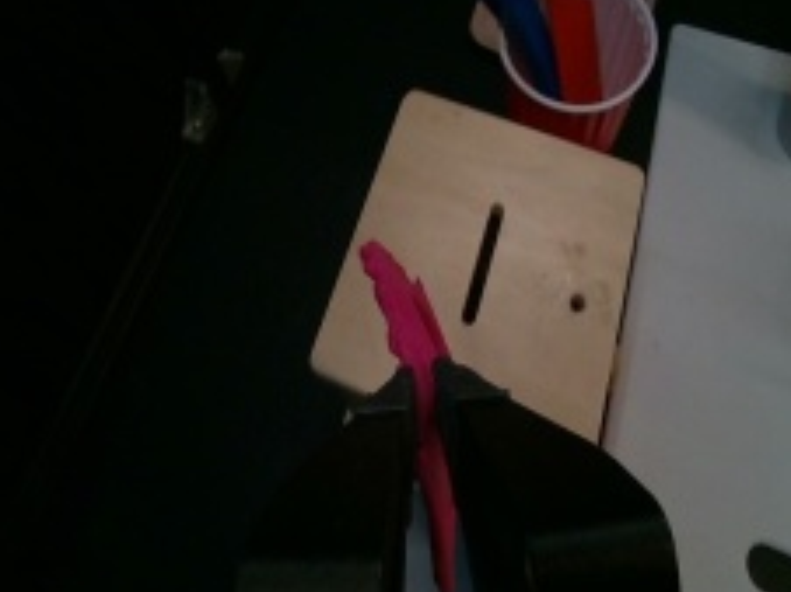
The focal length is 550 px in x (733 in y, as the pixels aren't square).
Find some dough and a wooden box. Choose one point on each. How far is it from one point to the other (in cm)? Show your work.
Dough: at (404, 345), depth ≈ 14.5 cm
Wooden box: at (491, 274), depth ≈ 30.6 cm
Difference across the image ≈ 5.0 cm
Depth difference = 30.6 - 14.5 = 16.1 cm
Total distance = √(difference across the image² + depth difference²) = √(5.0² + 16.1²) = 16.9 cm
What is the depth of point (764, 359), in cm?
38.8
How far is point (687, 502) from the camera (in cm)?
36.1
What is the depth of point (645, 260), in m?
0.418
